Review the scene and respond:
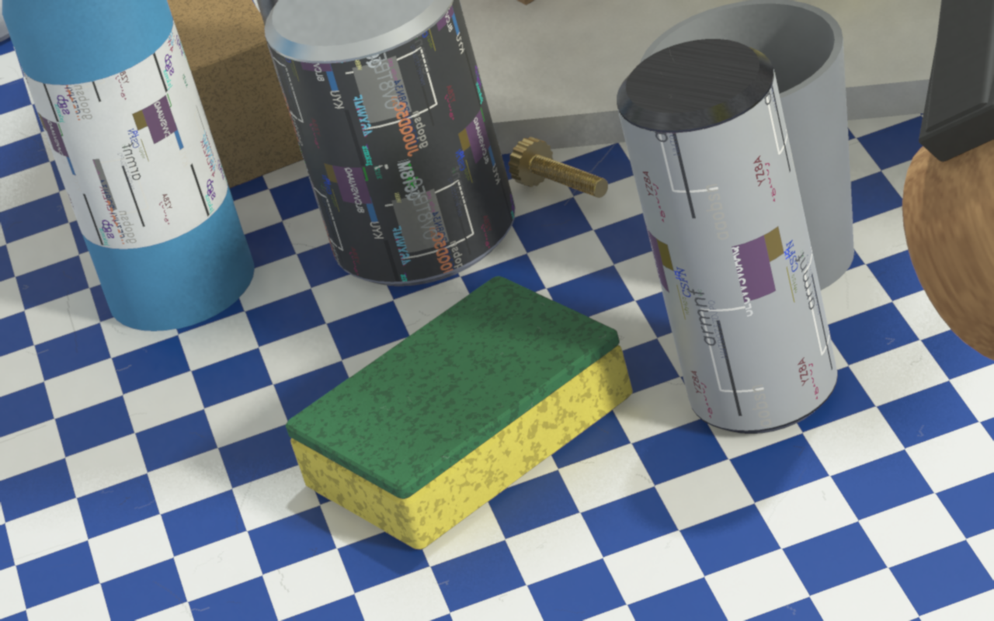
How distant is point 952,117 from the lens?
573mm

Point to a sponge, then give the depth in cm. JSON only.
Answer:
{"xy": [459, 411], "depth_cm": 112.1}

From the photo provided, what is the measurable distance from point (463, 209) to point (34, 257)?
0.20 meters

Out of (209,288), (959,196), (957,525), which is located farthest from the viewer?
(209,288)

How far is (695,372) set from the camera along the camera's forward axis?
3.651 feet

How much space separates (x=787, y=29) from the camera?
1.18m

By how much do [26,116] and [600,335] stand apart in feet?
1.28

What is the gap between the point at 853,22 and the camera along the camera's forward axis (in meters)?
1.30

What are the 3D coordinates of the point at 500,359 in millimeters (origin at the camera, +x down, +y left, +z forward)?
(17, -1, 1141)

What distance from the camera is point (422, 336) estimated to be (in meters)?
1.16

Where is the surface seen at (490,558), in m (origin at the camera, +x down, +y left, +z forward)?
(0.085, 0.002, 1.099)

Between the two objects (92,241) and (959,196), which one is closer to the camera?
(959,196)

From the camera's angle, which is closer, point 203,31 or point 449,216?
point 449,216

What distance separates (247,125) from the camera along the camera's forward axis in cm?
132.4

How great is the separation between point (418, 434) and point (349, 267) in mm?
152

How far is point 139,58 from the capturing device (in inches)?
47.15

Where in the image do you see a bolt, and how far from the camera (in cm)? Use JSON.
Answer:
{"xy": [542, 165], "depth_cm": 127.2}

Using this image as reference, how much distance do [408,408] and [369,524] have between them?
0.04 m

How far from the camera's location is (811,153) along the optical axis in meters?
1.14
